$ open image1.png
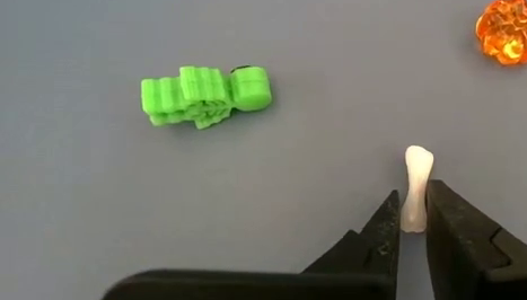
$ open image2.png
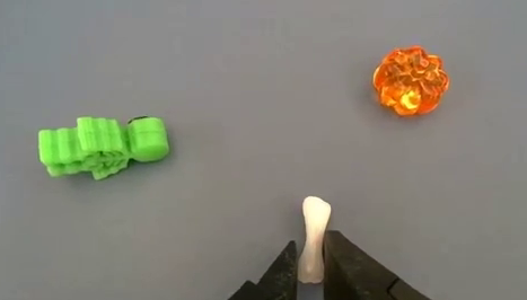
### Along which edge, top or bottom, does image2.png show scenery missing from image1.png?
top

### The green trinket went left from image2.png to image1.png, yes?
no

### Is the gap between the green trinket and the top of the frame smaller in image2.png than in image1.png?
no

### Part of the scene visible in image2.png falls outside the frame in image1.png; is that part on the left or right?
right

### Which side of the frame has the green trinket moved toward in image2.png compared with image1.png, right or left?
left

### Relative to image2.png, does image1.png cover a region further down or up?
down

